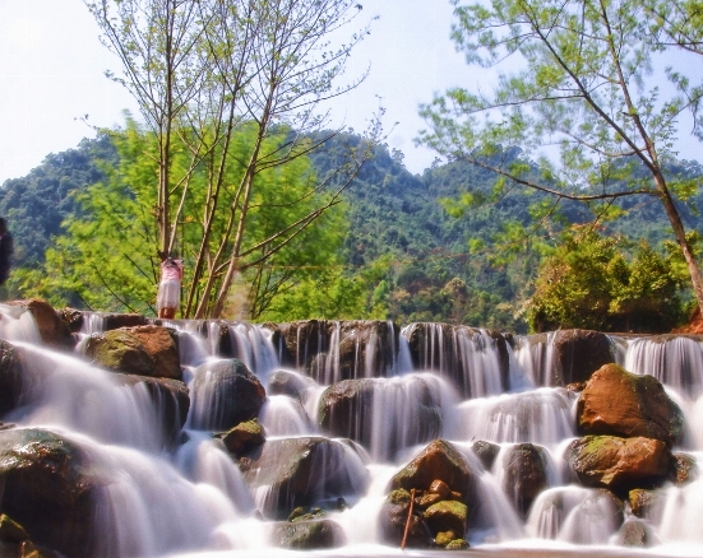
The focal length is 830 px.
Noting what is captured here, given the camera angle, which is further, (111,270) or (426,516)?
(111,270)

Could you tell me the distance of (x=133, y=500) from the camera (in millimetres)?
8880

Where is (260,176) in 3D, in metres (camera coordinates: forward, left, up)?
(25.91, 2.81, 3.22)

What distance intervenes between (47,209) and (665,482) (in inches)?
2711

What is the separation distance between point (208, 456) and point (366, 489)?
80.4 inches

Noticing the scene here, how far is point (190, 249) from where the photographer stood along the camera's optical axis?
26.0m

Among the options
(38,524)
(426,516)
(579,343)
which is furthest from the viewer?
(579,343)

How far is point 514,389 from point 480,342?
39.8 inches

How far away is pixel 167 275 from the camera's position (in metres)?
16.9

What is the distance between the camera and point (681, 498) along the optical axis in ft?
33.5

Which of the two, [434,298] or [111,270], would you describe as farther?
[434,298]

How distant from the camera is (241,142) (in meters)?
26.7

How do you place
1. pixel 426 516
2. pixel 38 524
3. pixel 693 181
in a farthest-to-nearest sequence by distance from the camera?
pixel 693 181
pixel 426 516
pixel 38 524

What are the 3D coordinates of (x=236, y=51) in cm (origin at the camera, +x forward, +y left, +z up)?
(1888, 262, 522)

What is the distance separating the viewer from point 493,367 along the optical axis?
14.5 m

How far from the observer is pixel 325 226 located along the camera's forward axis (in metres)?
27.3

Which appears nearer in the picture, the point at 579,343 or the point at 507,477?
the point at 507,477

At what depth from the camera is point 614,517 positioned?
1015 centimetres

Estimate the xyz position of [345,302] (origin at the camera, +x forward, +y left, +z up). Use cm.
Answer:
(2849, 20, -79)

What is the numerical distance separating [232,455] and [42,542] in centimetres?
301

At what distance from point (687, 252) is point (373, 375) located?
25.1 feet

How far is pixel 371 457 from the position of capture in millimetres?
11810

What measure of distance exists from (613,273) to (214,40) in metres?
12.0
